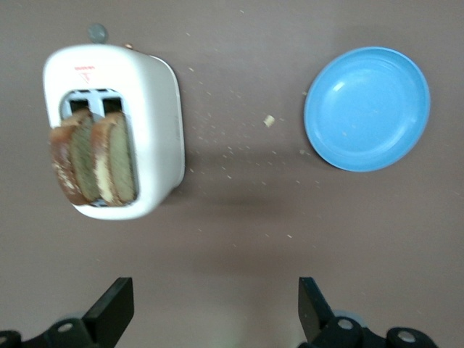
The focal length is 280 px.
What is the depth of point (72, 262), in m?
0.59
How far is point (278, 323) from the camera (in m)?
0.61
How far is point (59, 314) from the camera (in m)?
0.63
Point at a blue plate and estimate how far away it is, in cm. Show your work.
Pixel: (367, 104)
Edges: (304, 109), (429, 109)
Size in the image = 429 − 304 = 125 px
Actual size ≈ 20.1 cm
Depth = focal length × actual size ÷ size in the image = 280 × 20.1 ÷ 125 = 45.0 cm
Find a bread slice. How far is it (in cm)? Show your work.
Pixel: (109, 138)
Edges: (105, 115), (118, 205)
Size in the image = √((118 − 105)² + (205 − 115)²) = 91 px
Actual size ≈ 10.4 cm
Depth = focal length × actual size ÷ size in the image = 280 × 10.4 ÷ 91 = 32.0 cm
